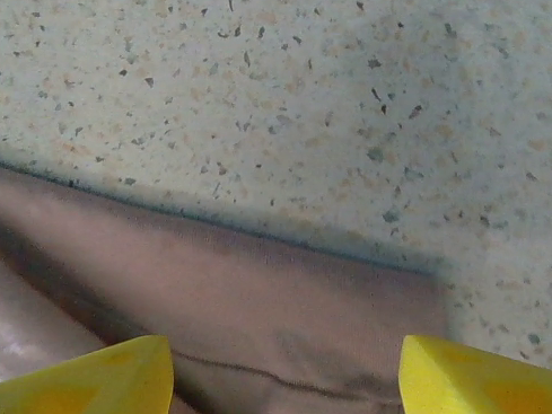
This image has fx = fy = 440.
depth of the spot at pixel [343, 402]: 138 millimetres.
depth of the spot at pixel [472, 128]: 106 millimetres.
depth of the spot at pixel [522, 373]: 72 millimetres.
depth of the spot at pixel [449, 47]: 102 millimetres.
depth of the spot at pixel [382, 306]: 126 millimetres.
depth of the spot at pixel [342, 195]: 119 millimetres.
